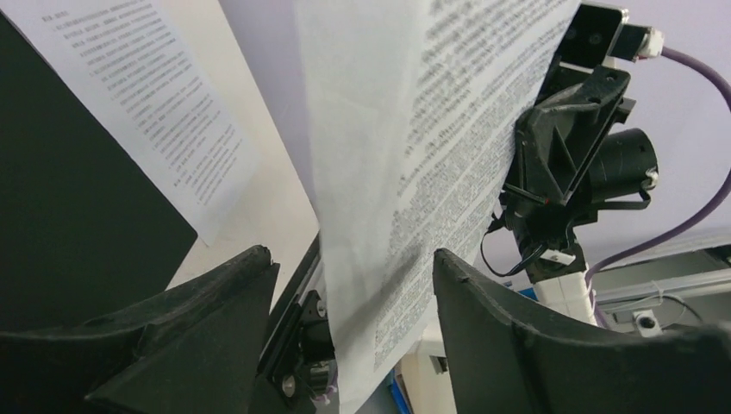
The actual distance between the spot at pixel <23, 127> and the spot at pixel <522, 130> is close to 37cm.
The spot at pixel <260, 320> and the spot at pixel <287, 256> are 51cm apart.
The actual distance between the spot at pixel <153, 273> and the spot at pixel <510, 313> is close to 38cm.
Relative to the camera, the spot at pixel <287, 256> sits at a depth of 62cm.
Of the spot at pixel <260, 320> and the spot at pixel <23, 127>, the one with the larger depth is the spot at pixel <23, 127>.
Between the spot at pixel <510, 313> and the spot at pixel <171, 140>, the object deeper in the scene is the spot at pixel <171, 140>.
